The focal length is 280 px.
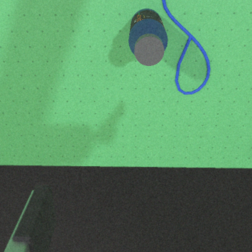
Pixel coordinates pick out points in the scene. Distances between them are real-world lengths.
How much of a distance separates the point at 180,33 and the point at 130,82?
10.5 cm

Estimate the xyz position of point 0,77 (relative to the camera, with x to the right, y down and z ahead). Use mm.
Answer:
(-201, -77, 442)

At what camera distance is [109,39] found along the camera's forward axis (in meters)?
0.404

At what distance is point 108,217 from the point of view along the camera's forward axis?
1.827 metres

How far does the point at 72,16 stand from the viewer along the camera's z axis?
15.31 inches

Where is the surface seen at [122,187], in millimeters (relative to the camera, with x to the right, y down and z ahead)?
(-21, 366, 1686)

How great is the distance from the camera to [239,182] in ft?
5.350

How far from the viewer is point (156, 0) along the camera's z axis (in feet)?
1.224

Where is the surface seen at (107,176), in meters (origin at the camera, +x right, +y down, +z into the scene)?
(-0.109, 0.296, 1.647)

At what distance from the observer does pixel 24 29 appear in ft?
1.315

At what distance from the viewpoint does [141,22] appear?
300 millimetres

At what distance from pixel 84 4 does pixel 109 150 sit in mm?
251

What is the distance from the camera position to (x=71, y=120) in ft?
1.567

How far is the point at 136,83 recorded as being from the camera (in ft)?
1.435

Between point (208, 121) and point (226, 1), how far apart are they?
189mm
